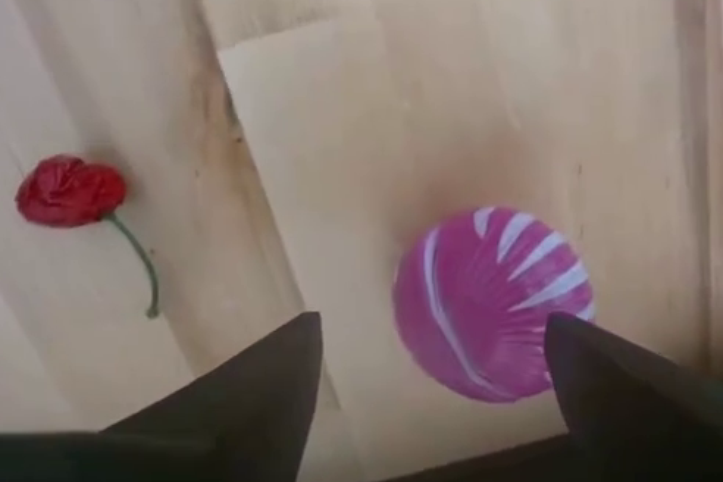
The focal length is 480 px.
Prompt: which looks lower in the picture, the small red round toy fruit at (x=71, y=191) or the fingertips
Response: the fingertips

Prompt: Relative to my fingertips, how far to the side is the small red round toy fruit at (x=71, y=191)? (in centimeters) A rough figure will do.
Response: 10 centimeters left

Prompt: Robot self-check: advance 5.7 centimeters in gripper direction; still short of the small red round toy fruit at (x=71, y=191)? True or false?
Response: false

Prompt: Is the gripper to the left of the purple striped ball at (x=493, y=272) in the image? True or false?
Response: true

